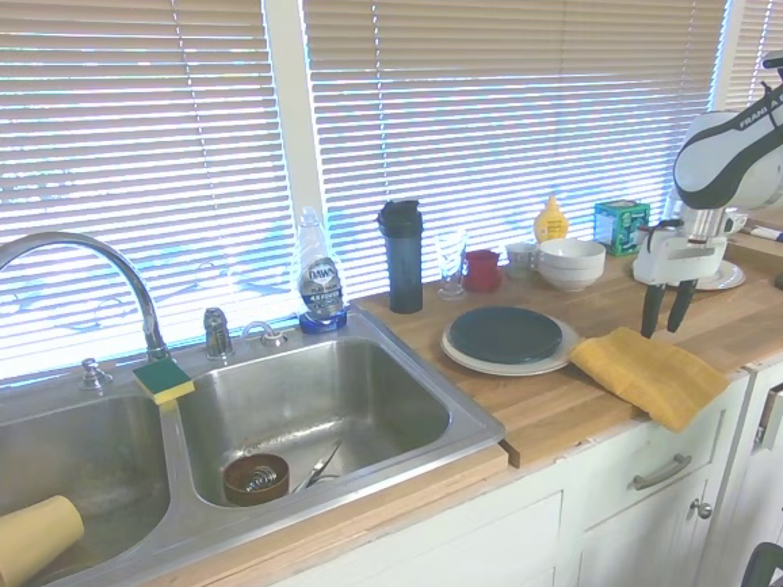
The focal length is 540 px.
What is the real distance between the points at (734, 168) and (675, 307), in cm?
32.0
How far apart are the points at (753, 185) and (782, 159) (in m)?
0.057
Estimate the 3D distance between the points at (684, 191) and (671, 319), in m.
0.295
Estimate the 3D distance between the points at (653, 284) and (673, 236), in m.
0.080
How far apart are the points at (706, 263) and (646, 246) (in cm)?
15.8
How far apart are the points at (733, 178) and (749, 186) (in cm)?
4.2
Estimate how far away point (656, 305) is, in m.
0.858
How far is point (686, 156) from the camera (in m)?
0.699
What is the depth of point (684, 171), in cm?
70.0
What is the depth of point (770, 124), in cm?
61.8
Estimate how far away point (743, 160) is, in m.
0.646
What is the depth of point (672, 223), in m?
0.814
